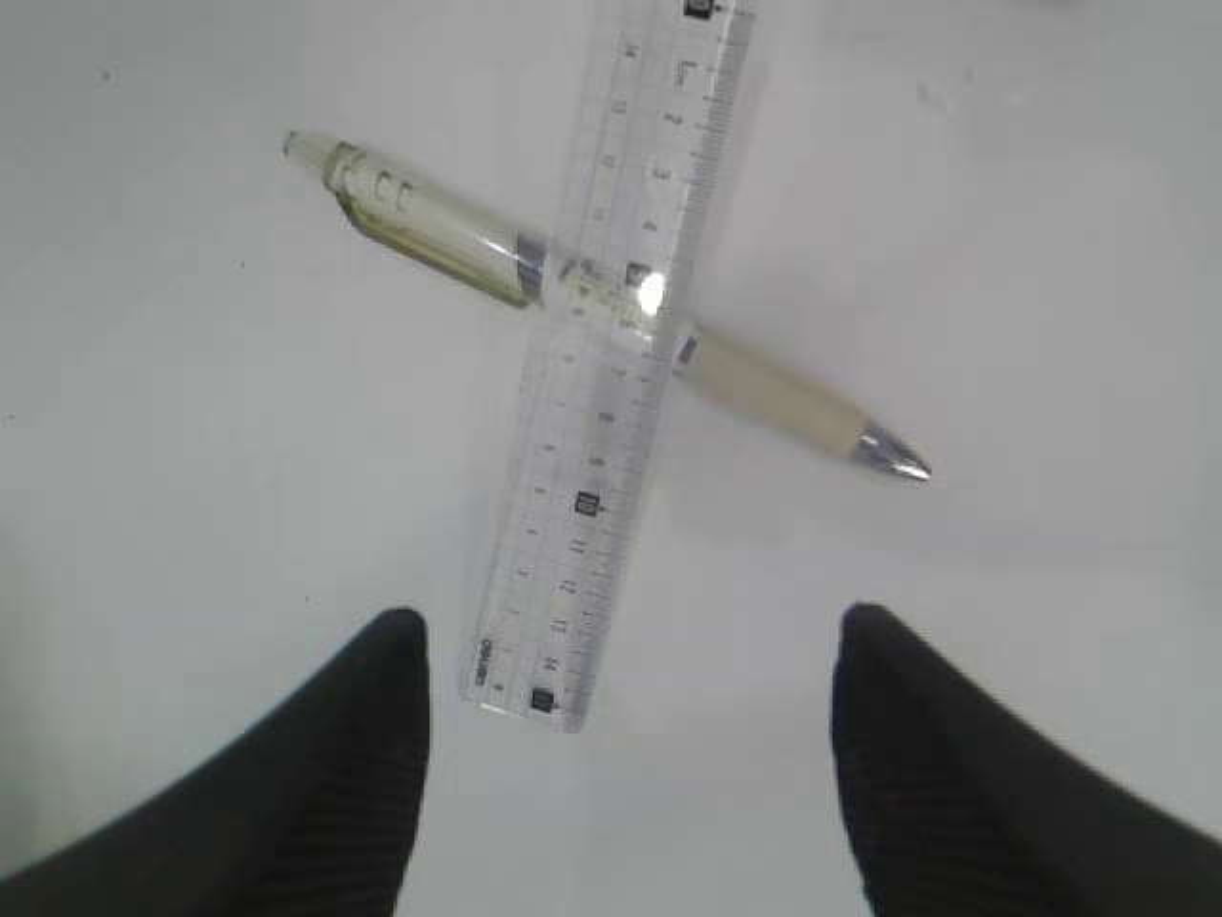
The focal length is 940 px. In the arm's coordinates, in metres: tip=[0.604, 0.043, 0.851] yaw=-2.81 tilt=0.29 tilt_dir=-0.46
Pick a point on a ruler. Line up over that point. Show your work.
Ruler: pixel (663, 71)
Where the gripper would land: (705, 511)
Offset right in the image: about -0.008 m
Offset up in the image: about 0.087 m
Image right, in the arm's axes = (cos(yaw), sin(yaw)) = (cos(-2.81), sin(-2.81)) = (-0.946, -0.326)
Image up, in the arm's axes = (-sin(yaw), cos(yaw)) = (0.326, -0.946)
Move = offset right * image right + offset up * image up = -0.008 * (-0.946, -0.326) + 0.087 * (0.326, -0.946) = (0.036, -0.080) m
Target = tip + move = (0.604, 0.043) + (0.036, -0.080) = (0.640, -0.037) m
Distance to move = sqrt(0.036^2 + (-0.080)^2) = 0.088 m
Lined up before the move (within 0.02 m)? 0.088 >= 0.02, so no
